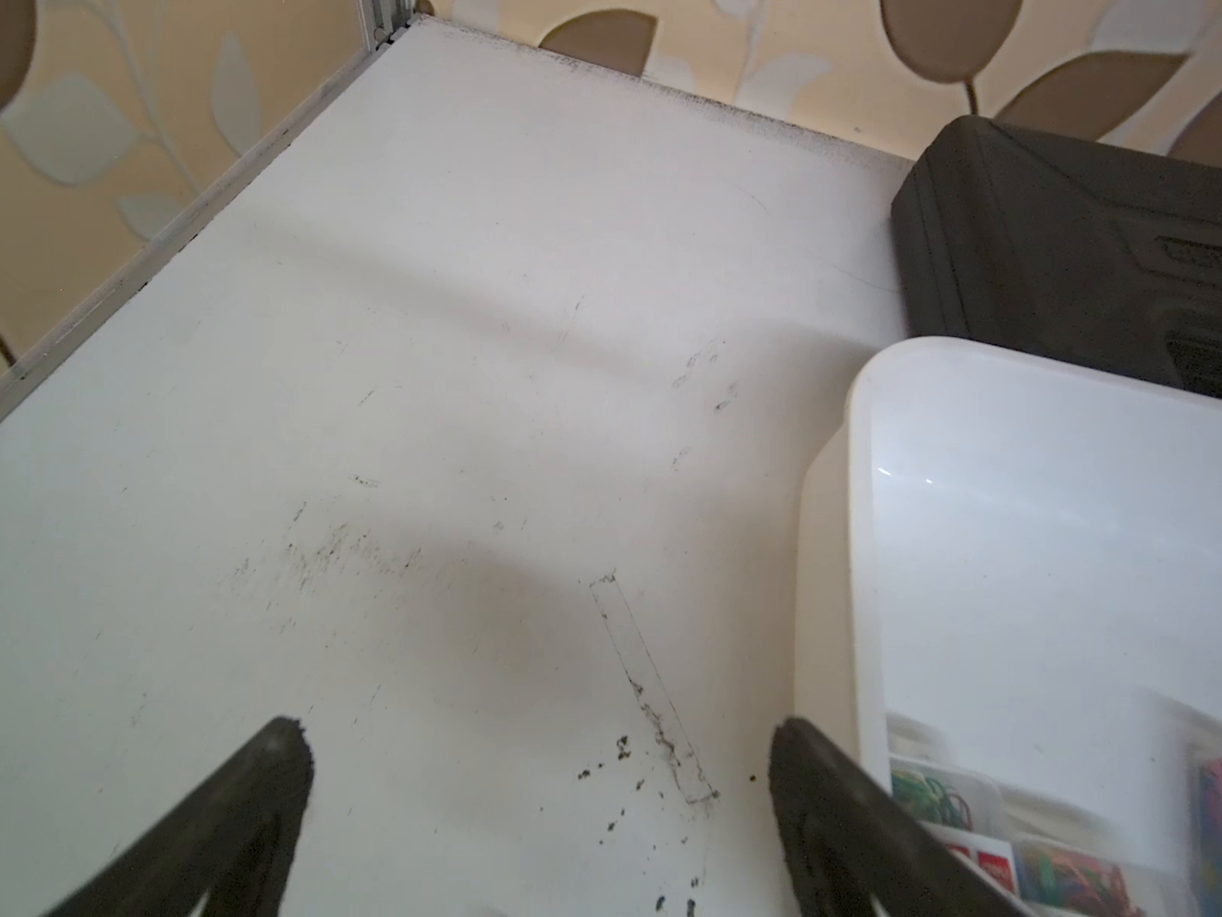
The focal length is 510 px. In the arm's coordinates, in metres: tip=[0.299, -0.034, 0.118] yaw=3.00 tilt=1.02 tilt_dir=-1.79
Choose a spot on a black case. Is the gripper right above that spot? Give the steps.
Black case: at (1081, 253)
Where the gripper would land: (508, 767)
Offset right in the picture ≈ 0.267 m
Offset up in the picture ≈ 0.199 m
Picture right, in the arm's axes = (cos(yaw), sin(yaw)) = (cos(3.00), sin(3.00)) = (-0.990, 0.141)
Picture up, in the arm's axes = (-sin(yaw), cos(yaw)) = (-0.141, -0.990)
Move = offset right * picture right + offset up * picture up = 0.267 * (-0.990, 0.141) + 0.199 * (-0.141, -0.990) = (-0.292, -0.159) m
Target = tip + move = (0.299, -0.034) + (-0.292, -0.159) = (0.007, -0.193) m
Length of the move = sqrt((-0.292)^2 + (-0.159)^2) = 0.332 m
Lined up (within 0.02 m)? 0.332 >= 0.02, so no
